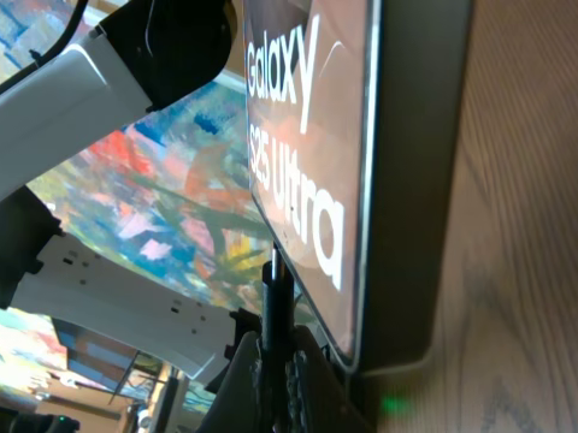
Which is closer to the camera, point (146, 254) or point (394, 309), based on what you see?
point (394, 309)

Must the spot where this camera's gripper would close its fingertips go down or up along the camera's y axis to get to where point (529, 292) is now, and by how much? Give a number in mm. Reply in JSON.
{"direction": "down", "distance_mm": 22}

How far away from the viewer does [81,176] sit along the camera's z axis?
3.619 ft

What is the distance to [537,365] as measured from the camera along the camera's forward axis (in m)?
0.273

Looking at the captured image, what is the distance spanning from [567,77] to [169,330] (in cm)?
40.7

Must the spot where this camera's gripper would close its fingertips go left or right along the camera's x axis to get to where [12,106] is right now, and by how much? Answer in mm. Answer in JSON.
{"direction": "left", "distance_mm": 171}

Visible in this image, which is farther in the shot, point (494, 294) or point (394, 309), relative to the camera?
point (494, 294)

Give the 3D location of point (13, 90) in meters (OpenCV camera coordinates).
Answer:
(-0.175, -0.080, 0.235)

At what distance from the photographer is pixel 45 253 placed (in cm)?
32.1

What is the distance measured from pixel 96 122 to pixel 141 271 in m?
1.345

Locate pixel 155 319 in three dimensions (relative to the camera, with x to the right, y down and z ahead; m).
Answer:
(-0.121, 0.093, 0.347)

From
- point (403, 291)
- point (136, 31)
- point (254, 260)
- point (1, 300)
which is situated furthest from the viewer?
point (254, 260)

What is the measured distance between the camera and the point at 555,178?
1.025ft

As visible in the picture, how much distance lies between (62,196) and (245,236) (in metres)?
0.598

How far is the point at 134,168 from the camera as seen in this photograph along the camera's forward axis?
1.047m

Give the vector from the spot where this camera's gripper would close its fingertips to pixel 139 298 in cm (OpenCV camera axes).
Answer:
(-13.0, 4.0, 25.1)

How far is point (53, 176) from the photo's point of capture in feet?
3.676

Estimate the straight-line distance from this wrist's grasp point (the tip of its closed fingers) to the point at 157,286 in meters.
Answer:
0.296

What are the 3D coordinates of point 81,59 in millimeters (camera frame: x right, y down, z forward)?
(-127, -96, 230)

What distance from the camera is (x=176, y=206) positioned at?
1151mm

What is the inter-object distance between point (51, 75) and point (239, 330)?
0.888ft

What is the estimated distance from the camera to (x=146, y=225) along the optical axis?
1.248 m

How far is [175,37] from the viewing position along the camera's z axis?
225 millimetres

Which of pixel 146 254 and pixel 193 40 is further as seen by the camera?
pixel 146 254

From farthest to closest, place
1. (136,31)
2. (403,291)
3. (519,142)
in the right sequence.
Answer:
1. (519,142)
2. (136,31)
3. (403,291)

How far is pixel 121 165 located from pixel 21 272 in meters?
0.798

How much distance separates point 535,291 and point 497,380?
71 mm
